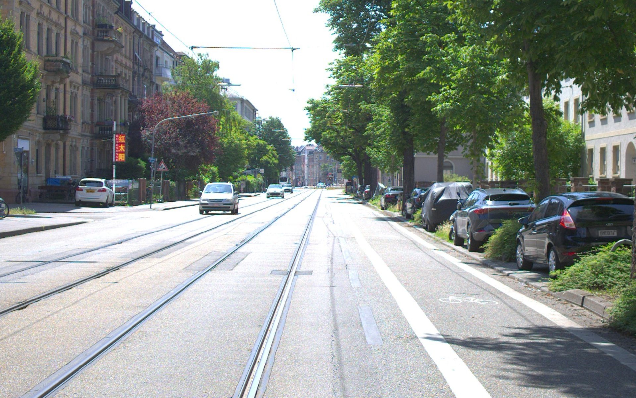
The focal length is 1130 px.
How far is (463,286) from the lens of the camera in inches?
688

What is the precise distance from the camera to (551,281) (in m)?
18.9

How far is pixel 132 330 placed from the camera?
11329 mm

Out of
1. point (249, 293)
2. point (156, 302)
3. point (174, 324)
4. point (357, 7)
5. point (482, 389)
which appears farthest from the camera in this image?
point (357, 7)

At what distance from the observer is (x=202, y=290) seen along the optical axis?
1549 centimetres

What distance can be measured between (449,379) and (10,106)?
1636 inches

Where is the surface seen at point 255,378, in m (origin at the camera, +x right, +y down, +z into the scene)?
(-0.47, 1.42, 8.85)

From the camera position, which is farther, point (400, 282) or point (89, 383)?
point (400, 282)

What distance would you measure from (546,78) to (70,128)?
167ft

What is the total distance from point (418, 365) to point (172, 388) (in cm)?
220

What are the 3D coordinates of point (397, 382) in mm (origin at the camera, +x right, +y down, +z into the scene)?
(619, 1410, 8596)

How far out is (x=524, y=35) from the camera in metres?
22.6

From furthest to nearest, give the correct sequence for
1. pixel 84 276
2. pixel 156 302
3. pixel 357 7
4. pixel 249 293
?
pixel 357 7 → pixel 84 276 → pixel 249 293 → pixel 156 302

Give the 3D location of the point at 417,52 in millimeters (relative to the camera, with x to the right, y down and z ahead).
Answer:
(3986, -5551, 44564)

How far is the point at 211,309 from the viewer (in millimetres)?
13292

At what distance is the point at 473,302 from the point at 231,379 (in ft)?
22.7

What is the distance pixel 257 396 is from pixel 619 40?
1565 centimetres

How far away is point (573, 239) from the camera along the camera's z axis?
18533 millimetres

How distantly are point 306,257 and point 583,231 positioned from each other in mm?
6619

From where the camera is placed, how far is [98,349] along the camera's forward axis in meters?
10.1

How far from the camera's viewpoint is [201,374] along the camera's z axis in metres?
8.93

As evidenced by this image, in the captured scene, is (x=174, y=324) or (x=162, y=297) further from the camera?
(x=162, y=297)

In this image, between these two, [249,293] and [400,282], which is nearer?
[249,293]
